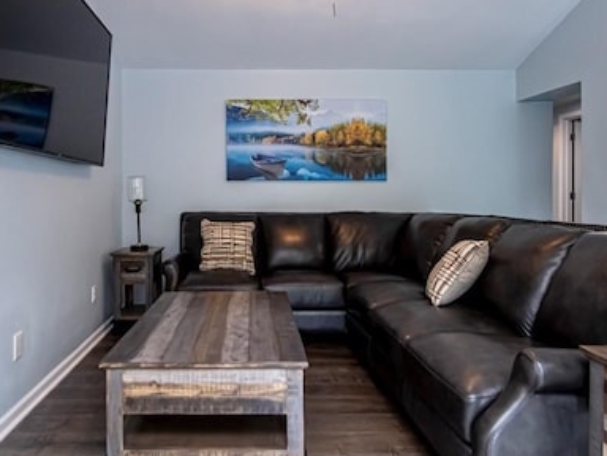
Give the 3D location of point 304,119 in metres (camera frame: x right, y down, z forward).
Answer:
(-0.01, -0.99, 4.69)

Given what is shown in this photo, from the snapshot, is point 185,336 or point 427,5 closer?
point 185,336

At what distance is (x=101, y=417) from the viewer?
7.74 feet

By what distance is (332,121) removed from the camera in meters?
4.74

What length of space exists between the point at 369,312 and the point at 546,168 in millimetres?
2988

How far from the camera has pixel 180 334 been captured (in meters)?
2.10

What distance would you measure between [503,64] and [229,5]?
260 cm

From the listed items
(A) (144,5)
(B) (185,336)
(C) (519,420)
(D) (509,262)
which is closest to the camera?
(C) (519,420)

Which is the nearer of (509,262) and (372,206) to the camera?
(509,262)

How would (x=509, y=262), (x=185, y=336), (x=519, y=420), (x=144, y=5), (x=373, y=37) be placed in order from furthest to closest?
(x=373, y=37), (x=144, y=5), (x=509, y=262), (x=185, y=336), (x=519, y=420)

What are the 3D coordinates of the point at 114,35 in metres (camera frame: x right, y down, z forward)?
(-1.52, -1.55, 3.91)

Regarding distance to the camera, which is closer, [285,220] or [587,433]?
[587,433]

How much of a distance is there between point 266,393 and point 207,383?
209 millimetres

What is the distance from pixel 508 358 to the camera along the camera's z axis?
200cm

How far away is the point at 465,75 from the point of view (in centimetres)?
496

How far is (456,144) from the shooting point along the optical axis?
4991 millimetres

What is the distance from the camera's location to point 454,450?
190 centimetres

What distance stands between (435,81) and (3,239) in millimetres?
4002

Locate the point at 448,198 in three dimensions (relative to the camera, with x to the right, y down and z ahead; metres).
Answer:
(1.30, -0.28, 5.02)

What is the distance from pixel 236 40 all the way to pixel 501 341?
3.05 meters

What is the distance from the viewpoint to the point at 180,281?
12.1 feet

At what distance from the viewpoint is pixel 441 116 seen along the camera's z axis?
4.95 m

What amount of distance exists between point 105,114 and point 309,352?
2.12 meters
